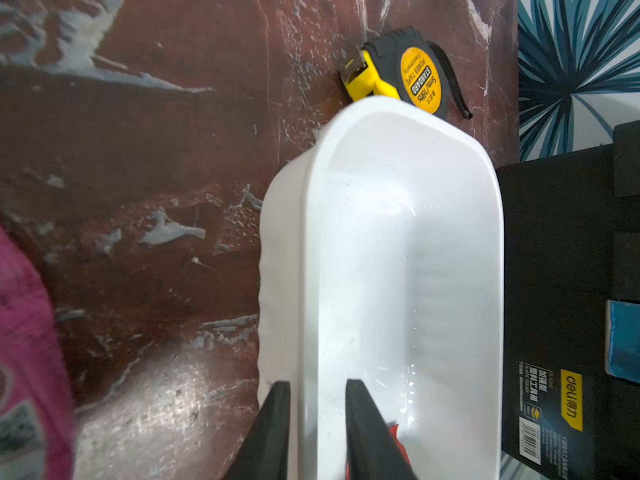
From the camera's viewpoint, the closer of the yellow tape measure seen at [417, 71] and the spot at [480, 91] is the yellow tape measure seen at [417, 71].
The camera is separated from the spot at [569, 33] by 387 millimeters.
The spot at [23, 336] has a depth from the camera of 72 millimeters.
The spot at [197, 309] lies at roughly 127 millimeters from the camera.
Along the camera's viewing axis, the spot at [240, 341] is 140 millimeters out.
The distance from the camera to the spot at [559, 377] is 284 millimeters.
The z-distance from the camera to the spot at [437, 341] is 215 millimeters.
